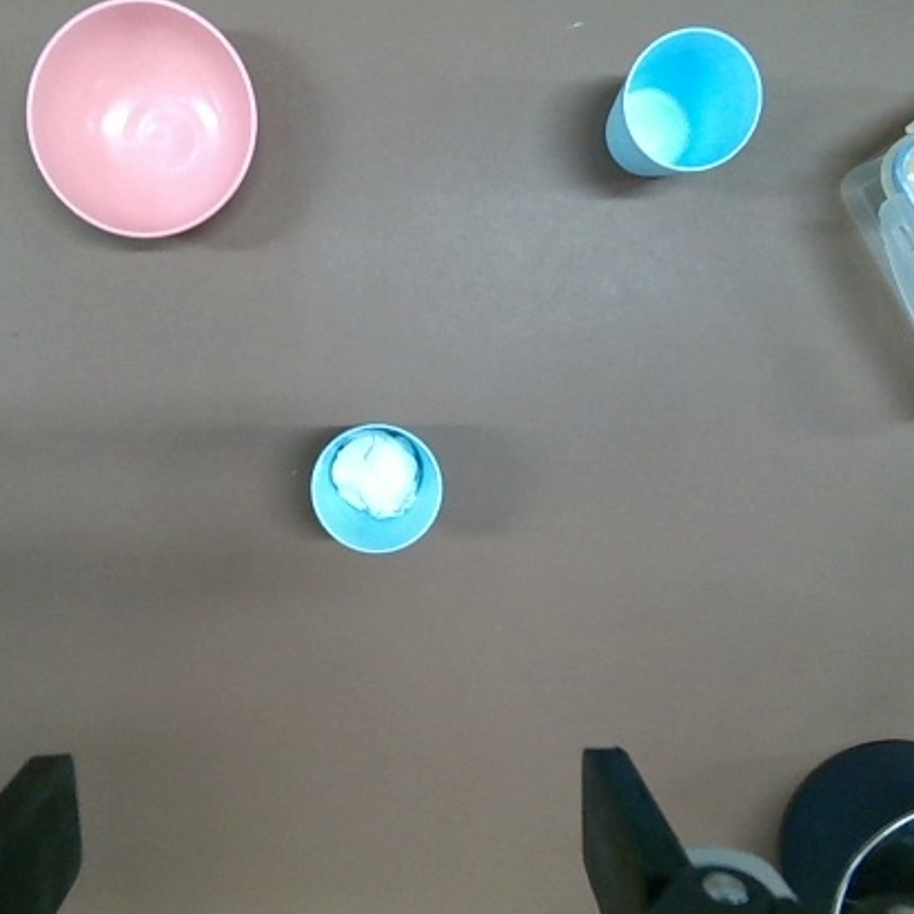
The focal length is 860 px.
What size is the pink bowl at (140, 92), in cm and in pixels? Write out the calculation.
Physical span ~ 13.1 cm
Opposite edges: (57, 33), (225, 201)
Span in the image = sqrt((225 - 57)**2 + (201 - 33)**2) = 238 px
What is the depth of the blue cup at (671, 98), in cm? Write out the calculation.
Physical span ~ 8.1 cm
Opposite edges: (628, 76), (746, 138)
Span in the image = sqrt((746 - 628)**2 + (138 - 76)**2) = 133 px
Distance = focal length * physical span / span in the image = 860 * 8.1 / 133 = 52.4 cm
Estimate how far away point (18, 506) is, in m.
0.584
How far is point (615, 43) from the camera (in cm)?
54.1
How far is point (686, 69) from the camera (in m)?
0.507
